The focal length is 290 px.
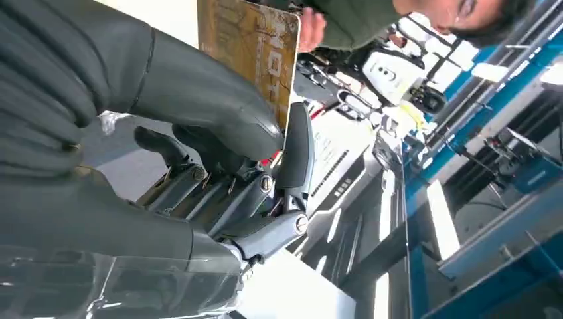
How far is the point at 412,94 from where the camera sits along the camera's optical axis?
2089 mm

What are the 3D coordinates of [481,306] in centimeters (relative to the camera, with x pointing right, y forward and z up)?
(136.6, 194.2, -99.2)

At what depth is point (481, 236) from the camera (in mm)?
2221

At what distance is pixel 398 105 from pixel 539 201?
1.180 m

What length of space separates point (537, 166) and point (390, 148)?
3.432 m

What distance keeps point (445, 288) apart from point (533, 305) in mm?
581

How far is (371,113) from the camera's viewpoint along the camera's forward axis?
88.77 inches

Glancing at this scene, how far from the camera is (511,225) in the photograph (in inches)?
82.97

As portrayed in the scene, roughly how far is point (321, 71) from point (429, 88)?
0.807m

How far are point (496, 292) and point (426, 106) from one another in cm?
136.2

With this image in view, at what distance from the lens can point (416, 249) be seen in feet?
9.199

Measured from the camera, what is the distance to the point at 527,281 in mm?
1834

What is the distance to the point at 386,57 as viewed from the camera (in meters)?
2.010

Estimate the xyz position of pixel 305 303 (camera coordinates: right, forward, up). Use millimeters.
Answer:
(263, 3273, -1622)

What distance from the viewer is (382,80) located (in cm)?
207.1

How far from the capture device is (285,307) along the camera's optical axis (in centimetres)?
315.6

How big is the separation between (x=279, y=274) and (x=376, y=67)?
8.631 feet

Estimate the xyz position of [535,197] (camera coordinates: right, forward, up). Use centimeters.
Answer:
(179.2, 200.8, -24.9)
